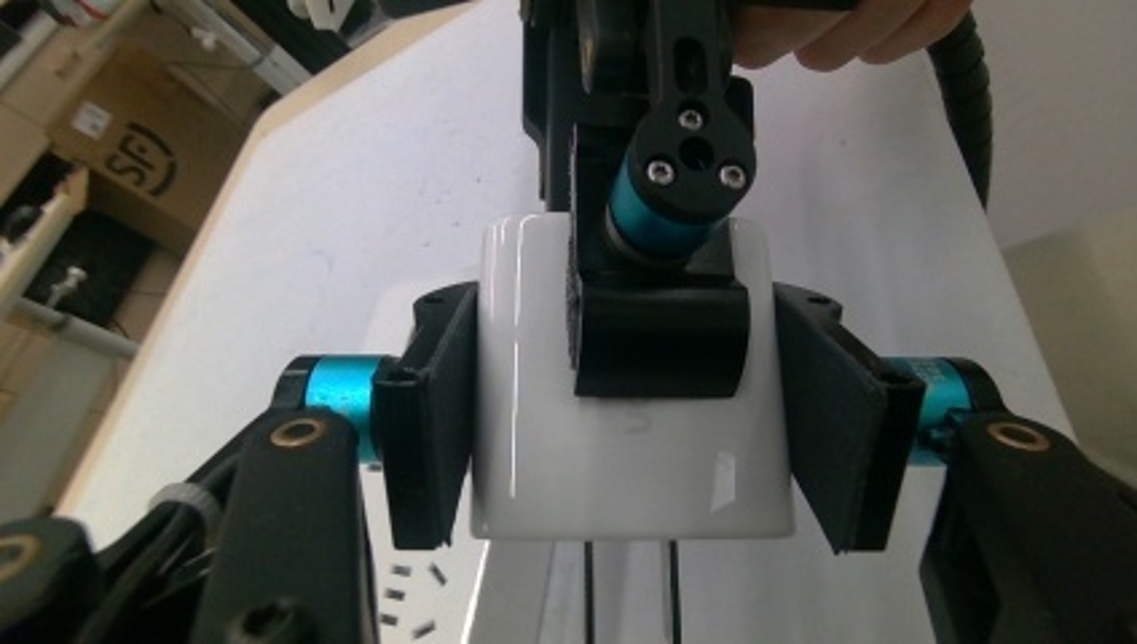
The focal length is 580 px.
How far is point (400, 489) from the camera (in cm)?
7.4
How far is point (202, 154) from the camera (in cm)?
226.9
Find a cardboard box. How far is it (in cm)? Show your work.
Location: (156, 140)
Edges: (100, 211), (192, 95)
Span in pixels = √((192 − 100)² + (211 − 95)²) = 148 px
Real span ≈ 55.5 cm
Depth = focal length × real span ÷ span in pixels = 580 × 55.5 ÷ 148 = 217.5 cm
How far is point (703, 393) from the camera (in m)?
0.08
